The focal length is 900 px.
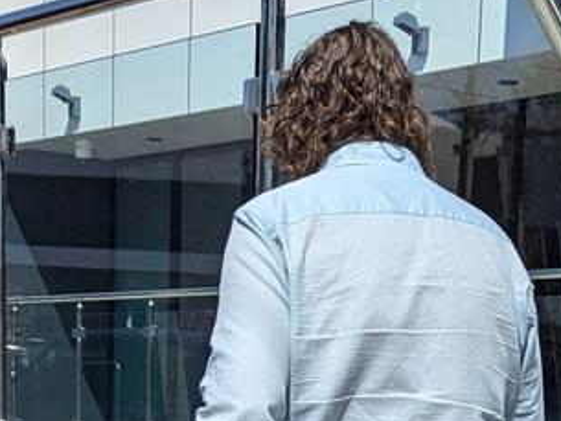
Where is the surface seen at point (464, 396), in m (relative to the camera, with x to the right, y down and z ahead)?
(0.27, 0.27, 1.35)

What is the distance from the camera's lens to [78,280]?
172 inches

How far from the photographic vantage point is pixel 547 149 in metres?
2.99

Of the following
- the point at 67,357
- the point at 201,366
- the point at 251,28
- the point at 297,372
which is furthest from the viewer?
the point at 67,357

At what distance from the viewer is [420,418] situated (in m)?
1.33

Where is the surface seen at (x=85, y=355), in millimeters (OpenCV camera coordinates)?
(-940, 701, 4277)

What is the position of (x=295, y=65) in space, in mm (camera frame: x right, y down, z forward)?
(24, -247, 1549)

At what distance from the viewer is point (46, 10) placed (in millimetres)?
2924

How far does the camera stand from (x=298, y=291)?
4.26ft

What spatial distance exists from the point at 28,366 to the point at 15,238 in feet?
1.68

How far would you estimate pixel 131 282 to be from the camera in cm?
429

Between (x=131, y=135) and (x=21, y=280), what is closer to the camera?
(x=21, y=280)

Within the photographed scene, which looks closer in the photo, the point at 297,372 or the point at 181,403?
the point at 297,372

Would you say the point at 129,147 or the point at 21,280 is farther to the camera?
the point at 129,147

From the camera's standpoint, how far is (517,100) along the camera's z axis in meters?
3.16

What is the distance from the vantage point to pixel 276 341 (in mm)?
1291

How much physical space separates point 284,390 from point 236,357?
83 mm

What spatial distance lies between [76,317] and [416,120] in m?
3.01

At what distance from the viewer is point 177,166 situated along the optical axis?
3.76 meters

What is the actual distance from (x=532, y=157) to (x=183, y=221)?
4.49ft

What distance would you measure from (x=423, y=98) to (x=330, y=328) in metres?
1.71

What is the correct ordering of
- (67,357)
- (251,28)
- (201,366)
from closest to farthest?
(251,28) → (201,366) → (67,357)

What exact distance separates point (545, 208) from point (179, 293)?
1513mm
